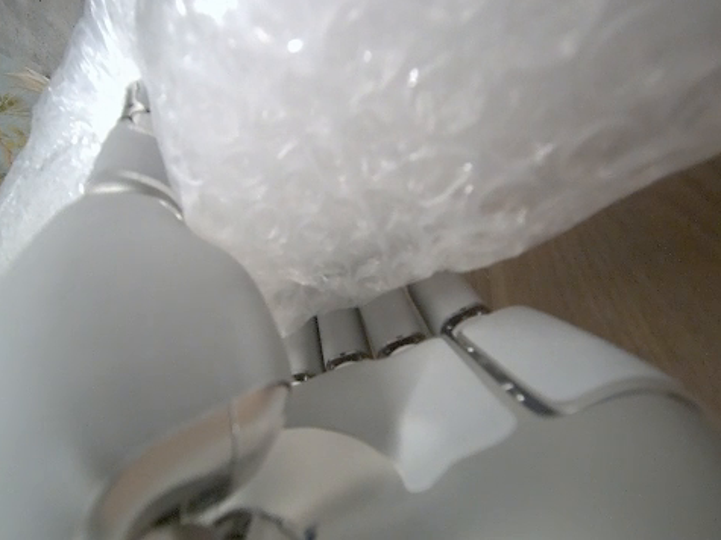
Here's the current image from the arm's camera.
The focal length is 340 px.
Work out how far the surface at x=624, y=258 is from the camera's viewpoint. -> Roughly 7.9 inches.
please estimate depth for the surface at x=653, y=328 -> Roughly 6.7 inches.
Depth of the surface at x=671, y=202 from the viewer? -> Roughly 7.8 inches.
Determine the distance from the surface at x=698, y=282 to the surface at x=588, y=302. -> Roughly 1.7 inches.
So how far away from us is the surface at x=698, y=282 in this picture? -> Roughly 6.6 inches.
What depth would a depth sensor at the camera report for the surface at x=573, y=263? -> Roughly 8.9 inches.
